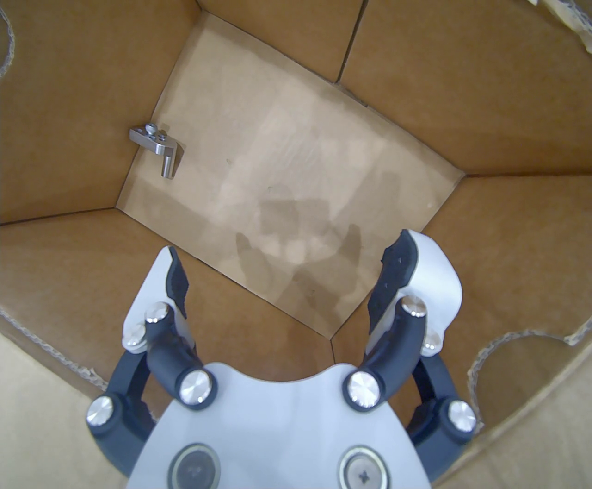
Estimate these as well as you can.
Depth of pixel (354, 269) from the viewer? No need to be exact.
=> Roughly 24cm.
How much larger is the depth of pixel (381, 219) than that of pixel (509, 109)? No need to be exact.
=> Roughly 12cm.
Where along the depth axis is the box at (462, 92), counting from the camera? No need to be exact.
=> Roughly 12cm.
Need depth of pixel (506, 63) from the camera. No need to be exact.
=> Roughly 8cm.
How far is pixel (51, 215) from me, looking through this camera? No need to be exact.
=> Roughly 17cm.
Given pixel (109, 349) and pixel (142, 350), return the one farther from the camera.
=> Pixel (109, 349).
